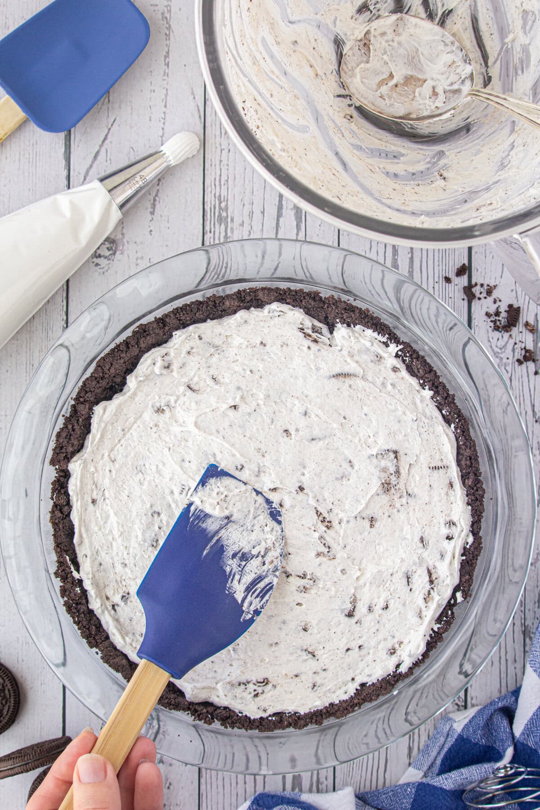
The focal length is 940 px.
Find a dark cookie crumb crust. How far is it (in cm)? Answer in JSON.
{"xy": [115, 384], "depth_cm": 48.1}
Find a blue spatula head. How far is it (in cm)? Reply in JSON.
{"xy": [211, 573], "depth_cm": 45.5}
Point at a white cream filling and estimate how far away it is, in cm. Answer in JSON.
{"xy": [318, 481], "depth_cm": 47.3}
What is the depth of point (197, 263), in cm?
48.1
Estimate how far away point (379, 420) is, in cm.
47.7
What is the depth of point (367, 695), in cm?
48.0
